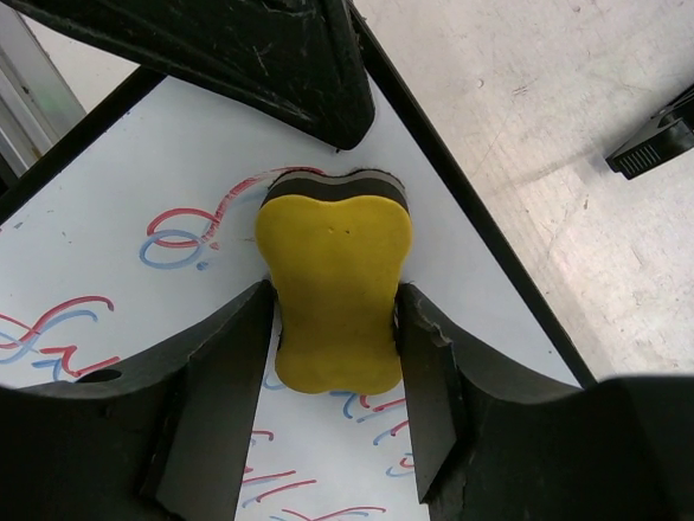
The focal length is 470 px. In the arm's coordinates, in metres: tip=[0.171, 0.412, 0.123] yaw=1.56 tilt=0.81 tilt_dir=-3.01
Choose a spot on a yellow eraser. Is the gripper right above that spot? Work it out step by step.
Yellow eraser: pixel (333, 236)
Spot straight below the gripper: (333, 295)
Error right in the picture ~ 0.004 m
Error up in the picture ~ 0.021 m
Picture right, in the arm's axes = (cos(yaw), sin(yaw)) = (cos(1.56), sin(1.56)) = (0.011, 1.000)
Picture up, in the arm's axes = (-sin(yaw), cos(yaw)) = (-1.000, 0.011)
Move = error right * picture right + error up * picture up = 0.004 * (0.011, 1.000) + 0.021 * (-1.000, 0.011) = (-0.021, 0.004) m
Target = tip + move = (0.171, 0.412) + (-0.021, 0.004) = (0.150, 0.416) m
Distance to move = sqrt((-0.021)**2 + 0.004**2) = 0.021 m
Lined up (within 0.02 m)? 0.021 >= 0.02, so no
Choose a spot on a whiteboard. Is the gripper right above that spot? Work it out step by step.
Whiteboard: pixel (133, 245)
Spot straight below the gripper: (333, 295)
Error right in the picture ~ -0.060 m
Error up in the picture ~ 0.016 m
Picture right, in the arm's axes = (cos(yaw), sin(yaw)) = (cos(1.56), sin(1.56)) = (0.011, 1.000)
Picture up, in the arm's axes = (-sin(yaw), cos(yaw)) = (-1.000, 0.011)
Move = error right * picture right + error up * picture up = -0.060 * (0.011, 1.000) + 0.016 * (-1.000, 0.011) = (-0.017, -0.060) m
Target = tip + move = (0.171, 0.412) + (-0.017, -0.060) = (0.154, 0.352) m
Distance to move = sqrt((-0.017)**2 + (-0.060)**2) = 0.062 m
Lined up (within 0.02 m)? 0.062 >= 0.02, so no
